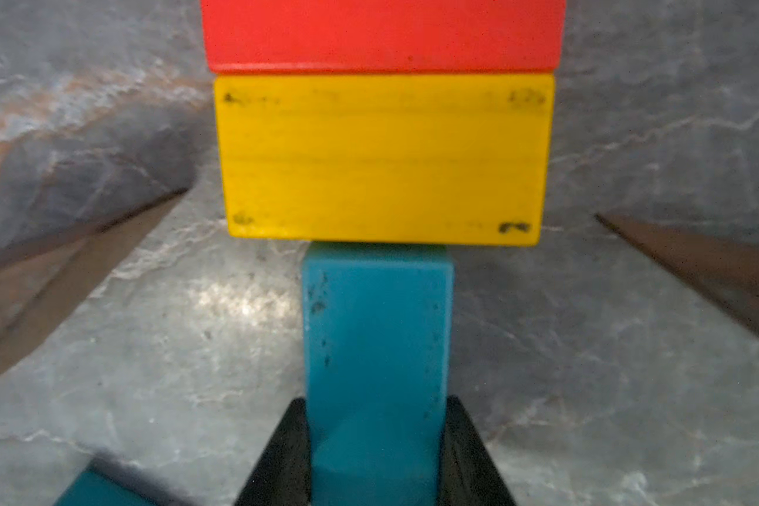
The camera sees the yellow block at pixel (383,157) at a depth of 7 cm.
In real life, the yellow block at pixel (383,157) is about 6 cm long.
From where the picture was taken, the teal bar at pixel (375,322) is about 8 cm away.
